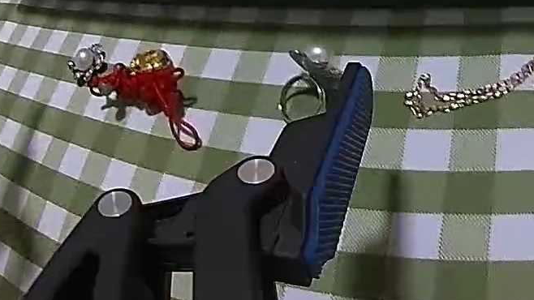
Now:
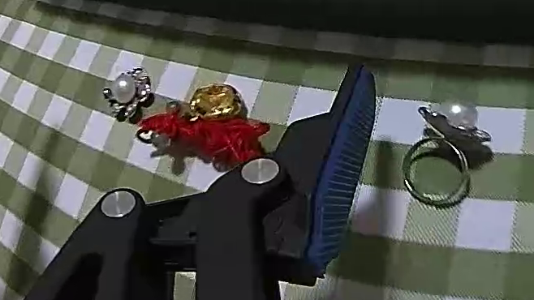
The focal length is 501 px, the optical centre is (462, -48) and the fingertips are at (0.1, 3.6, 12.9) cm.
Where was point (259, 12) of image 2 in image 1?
out of view
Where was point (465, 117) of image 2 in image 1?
[324, 56]
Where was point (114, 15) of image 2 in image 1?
[80, 9]
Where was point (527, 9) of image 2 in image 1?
out of view
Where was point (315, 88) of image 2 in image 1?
[225, 49]
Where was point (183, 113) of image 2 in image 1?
[124, 70]
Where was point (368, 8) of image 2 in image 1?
out of view
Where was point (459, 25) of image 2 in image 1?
out of view
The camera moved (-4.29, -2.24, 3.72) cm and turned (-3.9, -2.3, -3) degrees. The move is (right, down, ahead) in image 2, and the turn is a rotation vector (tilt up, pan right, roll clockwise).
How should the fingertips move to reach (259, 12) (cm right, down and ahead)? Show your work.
In image 1: out of view, so can't triangulate
Depth by eye ≈ 16.5 cm
Right of the camera ≈ -7.2 cm
Down from the camera ≈ 2.1 cm
From the fingertips = (right, down, depth) − fingertips = (-7.2, 2.1, 16.5) − (0.1, 3.6, 12.9) = (-7.3, -1.5, 3.6) cm
Would the fingertips close on that exact spot? no
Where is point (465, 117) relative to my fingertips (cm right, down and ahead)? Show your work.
In image 1: (324, 56)
Lens distortion: small
With the camera's turn undone = (324, 56) rotated by (3.9, 2.3, 3) degrees = (343, 13)
Shift in x = 343 − 465 = -122 px
Pixels from centre = 343 − 462 = -119 px
Depth = (focal length × move right − pixels from centre × move ahead) ÷ shift = (501 × (-4.29) − (-119) × 3.72) ÷ (-122) = (-2149.29 − (-442.68)) ÷ (-122) = -1706.61 ÷ (-122) = 14.0 cm
Right of the camera ≈ 0.1 cm
Down from the camera ≈ 4.8 cm
From the fingertips = (right, down, depth) − fingertips = (0.1, 4.8, 14.0) − (0.1, 3.6, 12.9) = (0.0, 1.2, 1.1) cm
Would the fingertips close on that exact spot? maybe
